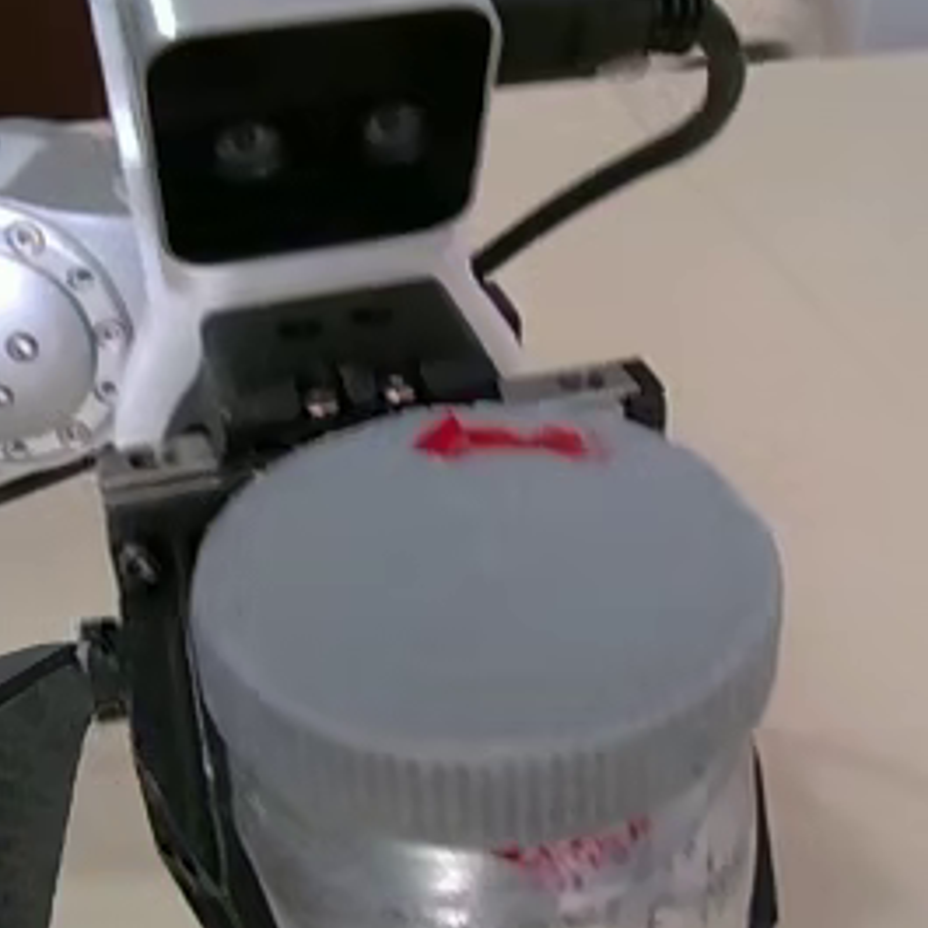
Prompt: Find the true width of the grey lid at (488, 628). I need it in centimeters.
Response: Something like 5 centimeters.

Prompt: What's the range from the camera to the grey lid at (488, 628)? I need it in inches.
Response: 4 inches.

